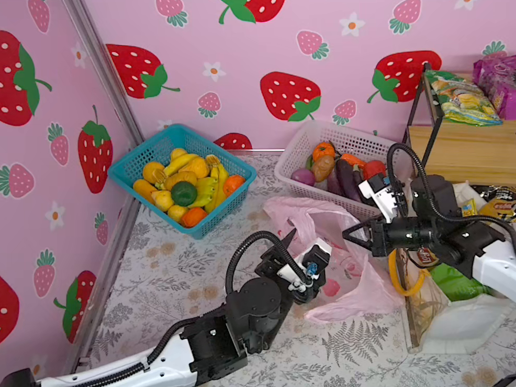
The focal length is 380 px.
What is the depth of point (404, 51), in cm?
101.7
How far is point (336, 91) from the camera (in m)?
1.12
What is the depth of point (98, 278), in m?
1.01
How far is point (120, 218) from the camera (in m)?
1.14
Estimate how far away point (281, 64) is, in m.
1.05
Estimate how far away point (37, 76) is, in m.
0.78
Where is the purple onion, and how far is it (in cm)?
(305, 176), 111.3 cm
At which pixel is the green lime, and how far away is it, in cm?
(184, 194), 101.1 cm
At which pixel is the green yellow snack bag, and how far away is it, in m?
(461, 102), 0.800 m
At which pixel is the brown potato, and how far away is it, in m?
(323, 165), 1.115 m
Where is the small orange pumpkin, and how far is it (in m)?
(322, 149), 1.175 m
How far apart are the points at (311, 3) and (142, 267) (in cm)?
78.6
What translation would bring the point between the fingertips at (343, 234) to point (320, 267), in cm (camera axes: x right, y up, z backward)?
-5.3, -2.4, 20.6
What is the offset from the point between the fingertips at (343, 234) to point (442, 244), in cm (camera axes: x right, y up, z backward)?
14.3, 0.3, 16.0
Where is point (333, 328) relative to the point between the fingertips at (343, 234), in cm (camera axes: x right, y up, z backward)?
-1.2, -23.0, -11.8
